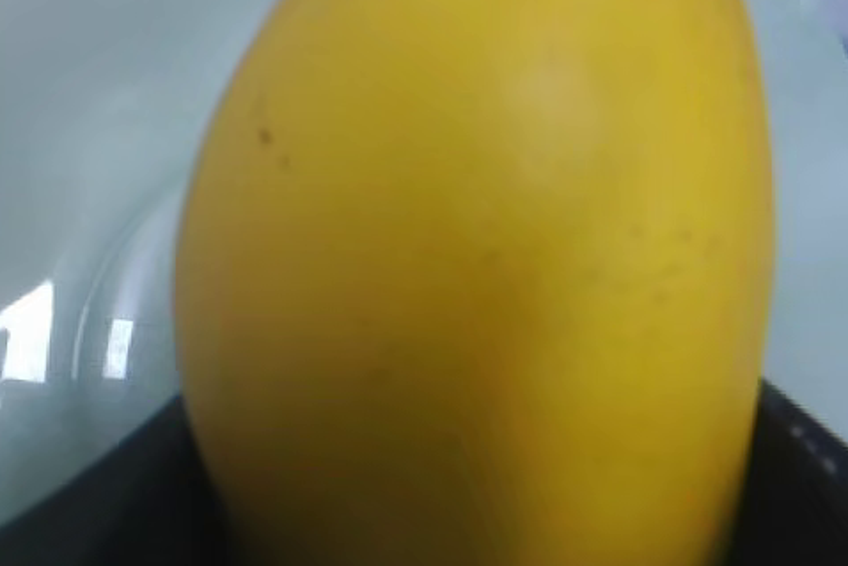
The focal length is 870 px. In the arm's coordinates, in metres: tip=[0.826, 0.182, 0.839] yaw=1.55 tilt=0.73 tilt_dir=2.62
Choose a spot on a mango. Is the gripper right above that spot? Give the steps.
Mango: pixel (478, 265)
Going straight down, the gripper lands at: (475, 426)
Error right in the image: about -0.021 m
Error up in the image: about 0.013 m
Image right, in the arm's axes = (cos(yaw), sin(yaw)) = (cos(1.55), sin(1.55)) = (0.021, 1.000)
Image up, in the arm's axes = (-sin(yaw), cos(yaw)) = (-1.000, 0.021)
Move = error right * image right + error up * image up = -0.021 * (0.021, 1.000) + 0.013 * (-1.000, 0.021) = (-0.013, -0.021) m
Goal = tip + move = (0.826, 0.182) + (-0.013, -0.021) = (0.813, 0.161) m
Length of the move = sqrt((-0.013)^2 + (-0.021)^2) = 0.025 m
Lined up (within 0.02 m)? 0.025 >= 0.02, so no
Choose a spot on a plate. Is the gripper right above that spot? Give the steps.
Plate: pixel (34, 68)
Going straight down, the gripper lands at: (475, 426)
Error right in the image: about -0.063 m
Error up in the image: about 0.062 m
Image right, in the arm's axes = (cos(yaw), sin(yaw)) = (cos(1.55), sin(1.55)) = (0.021, 1.000)
Image up, in the arm's axes = (-sin(yaw), cos(yaw)) = (-1.000, 0.021)
Move = error right * image right + error up * image up = -0.063 * (0.021, 1.000) + 0.062 * (-1.000, 0.021) = (-0.063, -0.062) m
Goal = tip + move = (0.826, 0.182) + (-0.063, -0.062) = (0.763, 0.120) m
Length of the move = sqrt((-0.063)^2 + (-0.062)^2) = 0.088 m
Lined up (within 0.02 m)? 0.088 >= 0.02, so no
